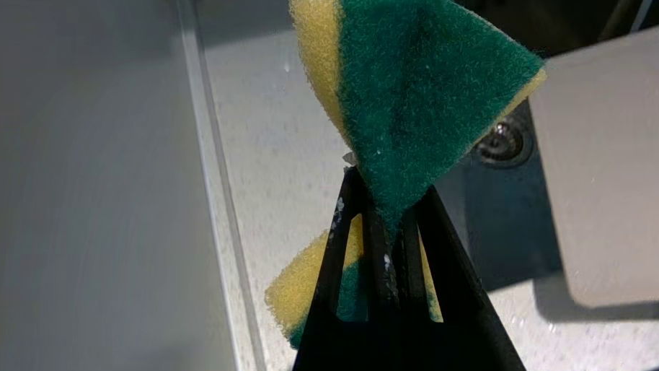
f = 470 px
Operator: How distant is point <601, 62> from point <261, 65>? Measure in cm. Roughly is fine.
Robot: 37
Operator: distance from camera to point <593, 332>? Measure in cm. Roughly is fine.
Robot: 39
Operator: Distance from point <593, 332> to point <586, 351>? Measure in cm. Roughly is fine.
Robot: 2
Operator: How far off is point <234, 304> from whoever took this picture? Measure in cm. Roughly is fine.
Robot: 41
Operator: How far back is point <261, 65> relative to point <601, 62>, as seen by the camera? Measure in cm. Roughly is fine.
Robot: 20
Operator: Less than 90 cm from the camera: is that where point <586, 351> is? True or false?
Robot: true
